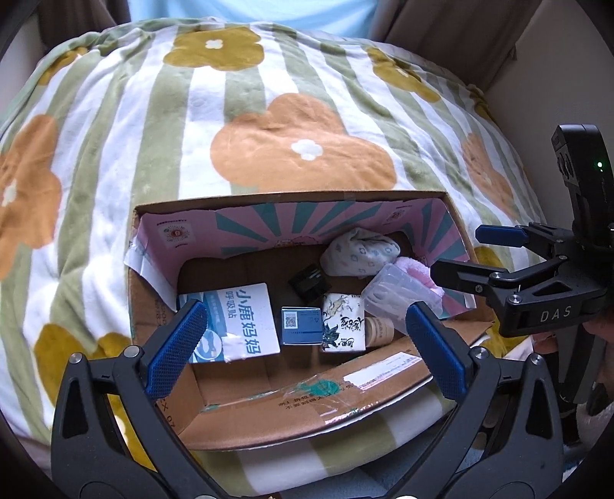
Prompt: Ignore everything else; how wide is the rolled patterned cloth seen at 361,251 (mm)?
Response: Around 53 mm

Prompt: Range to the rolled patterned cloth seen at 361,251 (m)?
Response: Around 0.232 m

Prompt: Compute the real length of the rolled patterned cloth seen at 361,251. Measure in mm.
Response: Around 80 mm

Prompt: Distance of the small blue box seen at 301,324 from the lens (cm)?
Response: Around 20.6 cm

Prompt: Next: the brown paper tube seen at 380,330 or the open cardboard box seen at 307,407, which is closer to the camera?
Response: The open cardboard box

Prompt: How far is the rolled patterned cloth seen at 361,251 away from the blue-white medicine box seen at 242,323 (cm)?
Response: Around 13.2 cm

